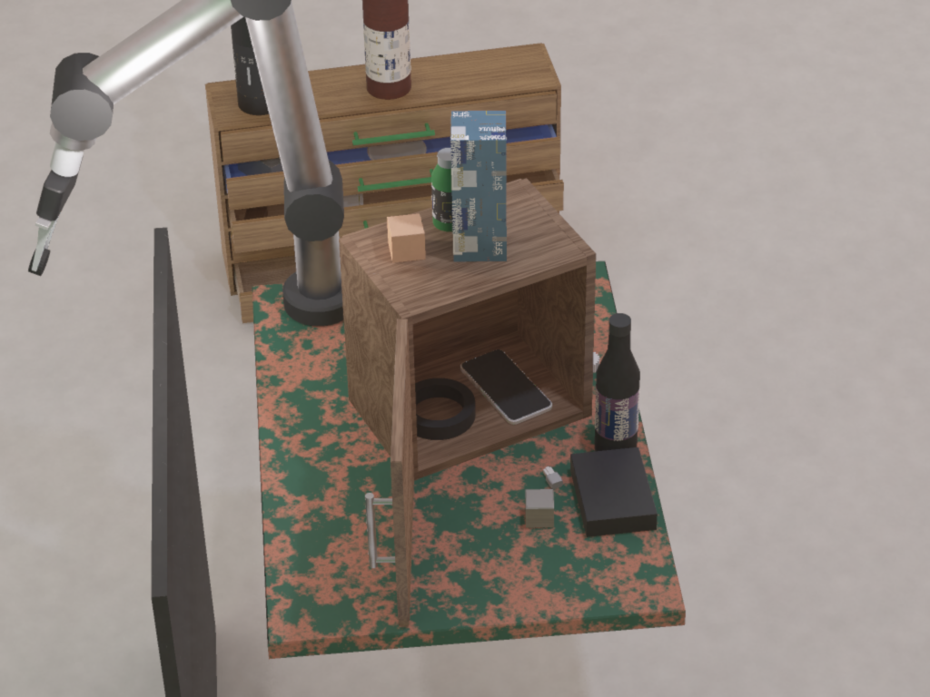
I need the depth offset of pixel column 773, row 92 relative to the bottle at column 618, row 390, please. Just about 2.1 m.
Which is at a greater distance from the camera, pixel column 896, row 670 or pixel column 283, row 74? It would be pixel column 896, row 670.
what depth is the cube at column 406, row 238 at Around 3.1 m.
Is the camera closer to pixel column 46, row 103 than to the box at column 613, row 492? Reply YES or NO. NO
Camera-to-pixel column 402, row 442 range? I'd estimate 2.9 m.
From the camera's point of view, is pixel column 43, row 262 or pixel column 290, row 260 farther away? My answer is pixel column 290, row 260.
